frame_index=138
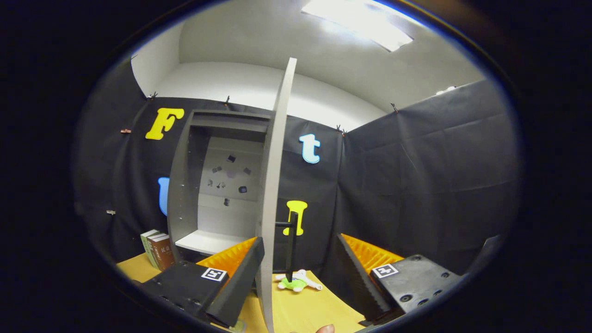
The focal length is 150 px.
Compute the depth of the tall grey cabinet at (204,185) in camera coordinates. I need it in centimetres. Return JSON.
{"answer_cm": 72.3}
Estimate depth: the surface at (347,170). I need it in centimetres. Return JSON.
{"answer_cm": 124.0}
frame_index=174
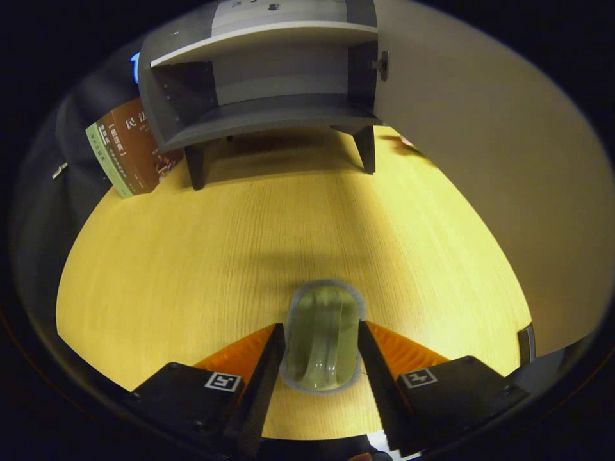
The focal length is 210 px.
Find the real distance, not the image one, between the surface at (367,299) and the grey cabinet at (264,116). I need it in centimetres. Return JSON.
{"answer_cm": 33.8}
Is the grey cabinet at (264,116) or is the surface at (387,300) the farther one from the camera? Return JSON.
{"answer": "grey cabinet at (264,116)"}
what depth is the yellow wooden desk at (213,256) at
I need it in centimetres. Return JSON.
{"answer_cm": 26.1}
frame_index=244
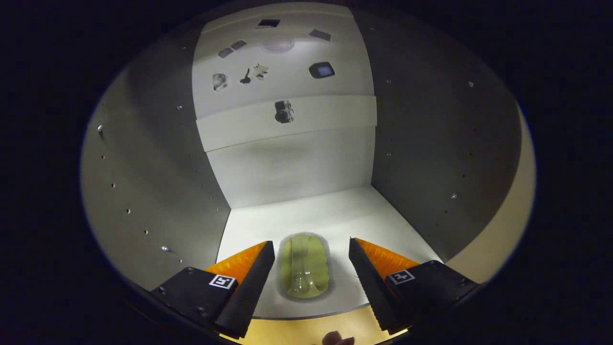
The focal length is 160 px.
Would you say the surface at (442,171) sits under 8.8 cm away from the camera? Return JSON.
{"answer": false}
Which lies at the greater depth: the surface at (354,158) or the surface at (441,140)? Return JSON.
{"answer": "surface at (354,158)"}
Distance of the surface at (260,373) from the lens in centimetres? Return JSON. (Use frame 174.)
{"answer_cm": 7.6}
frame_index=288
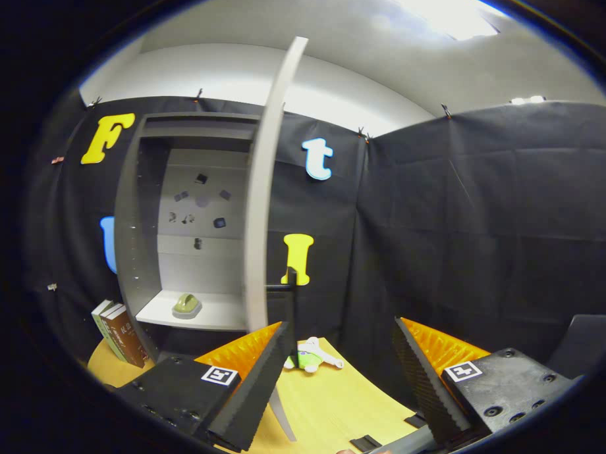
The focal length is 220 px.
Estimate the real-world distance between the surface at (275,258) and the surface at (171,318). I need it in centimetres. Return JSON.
{"answer_cm": 73.3}
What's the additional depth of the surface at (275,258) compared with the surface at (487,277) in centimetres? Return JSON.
{"answer_cm": 63.4}
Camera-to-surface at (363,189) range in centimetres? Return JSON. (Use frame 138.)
{"answer_cm": 102.2}
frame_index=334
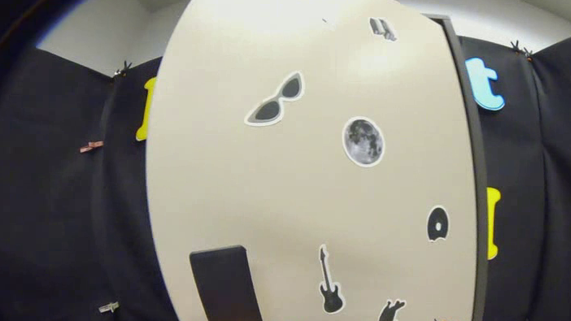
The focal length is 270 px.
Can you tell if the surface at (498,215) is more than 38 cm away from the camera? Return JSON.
{"answer": true}
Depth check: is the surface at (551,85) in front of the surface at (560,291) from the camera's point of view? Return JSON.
{"answer": false}
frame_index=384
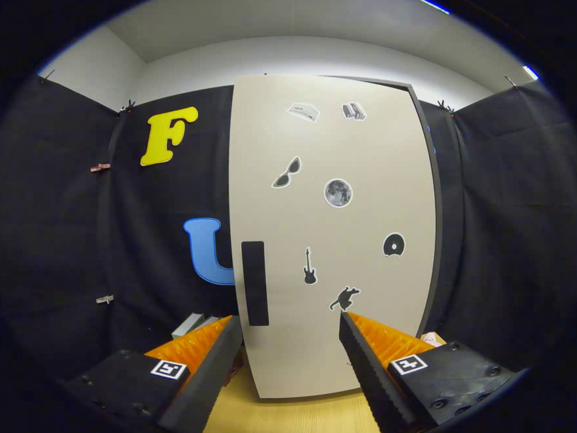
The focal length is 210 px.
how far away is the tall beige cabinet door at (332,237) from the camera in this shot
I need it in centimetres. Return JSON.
{"answer_cm": 26.7}
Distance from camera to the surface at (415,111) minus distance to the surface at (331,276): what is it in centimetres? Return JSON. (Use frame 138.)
{"answer_cm": -34.3}
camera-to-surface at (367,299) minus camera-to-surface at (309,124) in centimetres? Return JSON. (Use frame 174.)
{"answer_cm": -5.3}
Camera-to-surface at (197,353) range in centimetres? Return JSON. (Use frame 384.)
{"answer_cm": 8.1}
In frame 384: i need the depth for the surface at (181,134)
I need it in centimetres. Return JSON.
{"answer_cm": 78.2}
